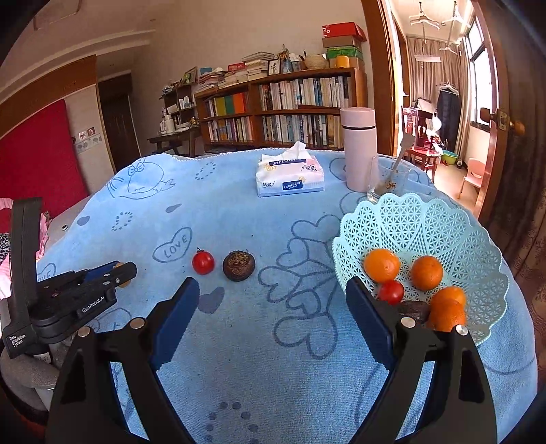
Question: Which way would a fan aimed from the pink flask @ (359, 148) at the dark fruit @ (238, 266) push the air, right or left as seen by the camera?
Answer: left

Question: If the image is covered over from the top downward, is the pink flask @ (359, 148) hidden before the tomato @ (203, 261)?
Answer: yes

Question: If the spoon @ (387, 179) and the dark fruit @ (238, 266) got mixed up and traded places, where would the dark fruit @ (238, 266) sit relative to the spoon @ (387, 179) afterward, right or left?
Answer: right

Question: Suppose a gap were cut just big enough for the dark fruit @ (238, 266) to drop through. Could the tissue pack @ (289, 176) be dropped through it?
Answer: no

Question: Suppose we store range-from-camera for the tissue pack @ (289, 176) and the tomato @ (203, 261). Which gets the minimum of the two ranges, the tomato @ (203, 261) or the tissue pack @ (289, 176)?
Answer: the tomato

Question: Suppose the spoon @ (387, 179) stays put and the tomato @ (203, 261) gets nudged away from it. Seen from the camera, does the tomato @ (203, 261) slide left or right?
Answer: left

